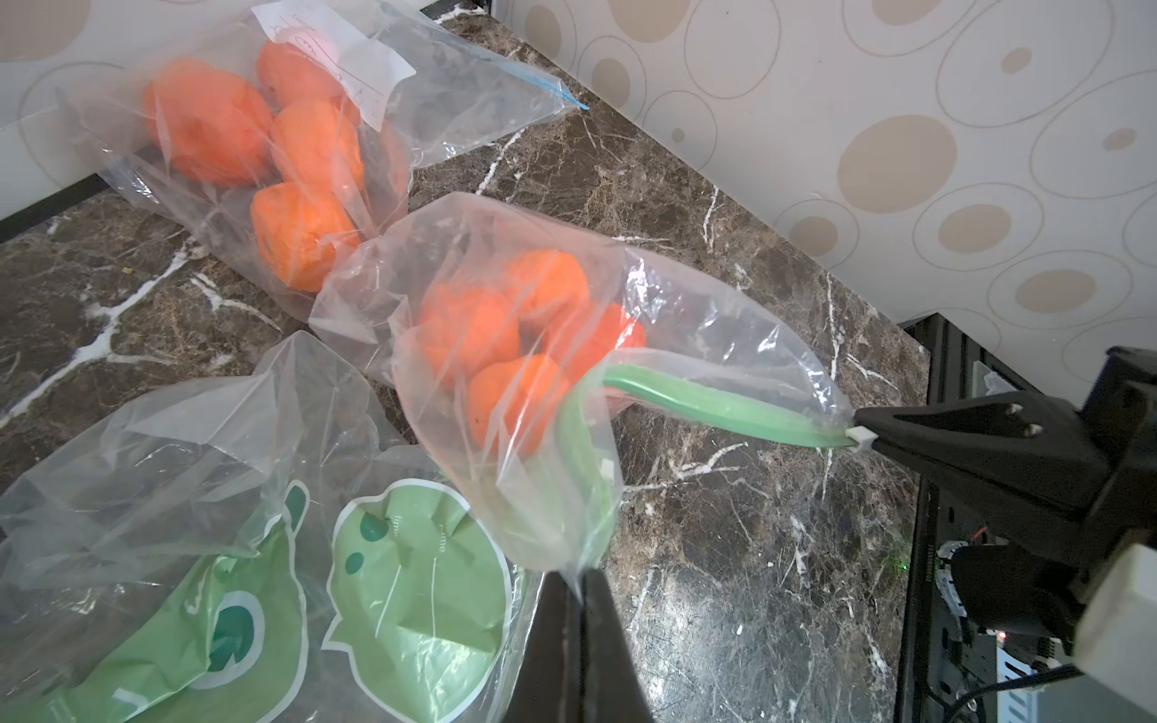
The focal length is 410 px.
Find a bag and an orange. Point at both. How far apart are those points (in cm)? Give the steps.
Bag: pixel (250, 563), depth ≈ 21.0 cm
Orange: pixel (206, 114), depth ≈ 26.2 cm
Difference in the image plane ≈ 25.8 cm
Depth difference = 26.2 - 21.0 = 5.2 cm
Total distance = sqrt(difference in the image plane^2 + depth difference^2) = sqrt(25.8^2 + 5.2^2) = 26.3 cm
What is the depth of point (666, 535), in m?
0.317
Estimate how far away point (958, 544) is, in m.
0.378
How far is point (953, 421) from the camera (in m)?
0.206
